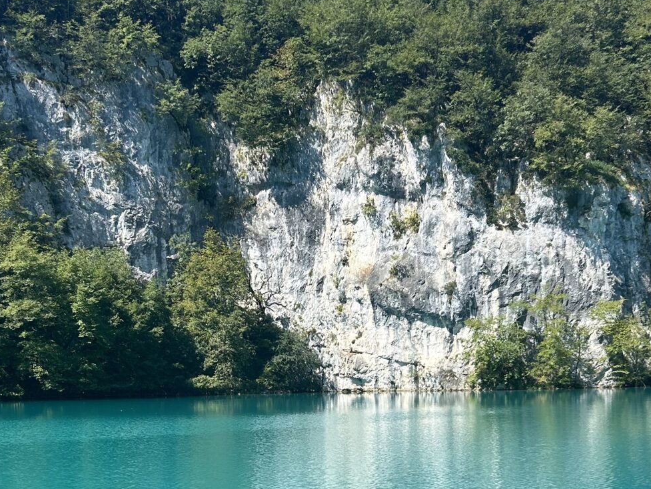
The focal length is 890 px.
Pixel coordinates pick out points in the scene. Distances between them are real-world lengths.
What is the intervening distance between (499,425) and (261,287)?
28.8 metres

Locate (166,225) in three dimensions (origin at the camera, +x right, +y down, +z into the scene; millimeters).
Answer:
(-11176, -1358, 62283)

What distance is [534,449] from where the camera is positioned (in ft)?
98.0

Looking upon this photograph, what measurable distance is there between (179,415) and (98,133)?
26.4 meters

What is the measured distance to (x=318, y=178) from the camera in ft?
208

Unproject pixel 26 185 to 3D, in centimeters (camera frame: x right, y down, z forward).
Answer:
(-1983, -393, 5863)

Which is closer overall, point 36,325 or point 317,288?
point 36,325

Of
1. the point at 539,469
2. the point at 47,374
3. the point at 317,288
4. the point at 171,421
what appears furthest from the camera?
the point at 317,288

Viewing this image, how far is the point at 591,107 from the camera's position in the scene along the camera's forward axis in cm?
5916

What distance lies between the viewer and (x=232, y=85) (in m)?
64.4

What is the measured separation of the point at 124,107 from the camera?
63137 mm

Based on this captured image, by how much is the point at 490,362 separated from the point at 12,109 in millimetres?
36221

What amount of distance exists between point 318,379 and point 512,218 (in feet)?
53.6

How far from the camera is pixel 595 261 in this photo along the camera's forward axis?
182ft

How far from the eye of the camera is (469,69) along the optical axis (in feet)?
202

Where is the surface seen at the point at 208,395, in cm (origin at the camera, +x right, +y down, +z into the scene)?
(-726, 936, 5541)

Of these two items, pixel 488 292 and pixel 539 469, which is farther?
pixel 488 292

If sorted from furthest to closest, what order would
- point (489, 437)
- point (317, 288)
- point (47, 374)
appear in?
point (317, 288) → point (47, 374) → point (489, 437)

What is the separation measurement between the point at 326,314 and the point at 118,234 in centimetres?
1525

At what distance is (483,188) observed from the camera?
5910 centimetres

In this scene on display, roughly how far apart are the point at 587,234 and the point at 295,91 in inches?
891

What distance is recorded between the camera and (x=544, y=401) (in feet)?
151

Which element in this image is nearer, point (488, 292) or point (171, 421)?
point (171, 421)
